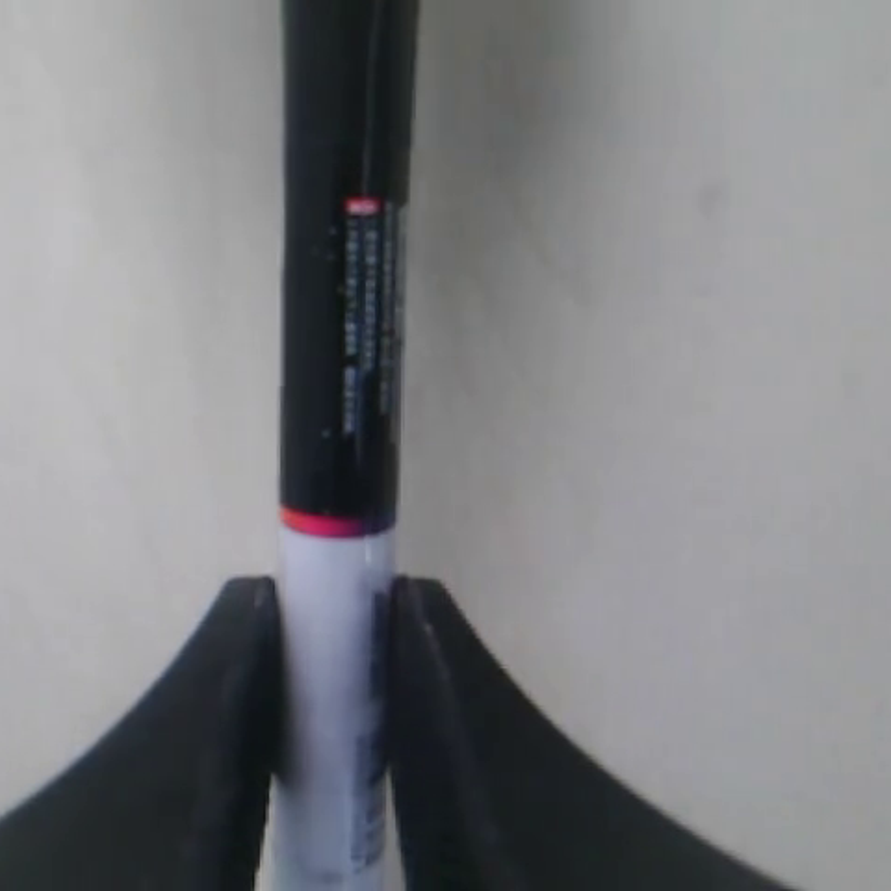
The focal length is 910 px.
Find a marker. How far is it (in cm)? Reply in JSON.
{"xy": [346, 47], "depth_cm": 8.8}
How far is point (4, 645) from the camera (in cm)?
17.4
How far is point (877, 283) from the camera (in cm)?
11.8
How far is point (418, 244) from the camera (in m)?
0.135
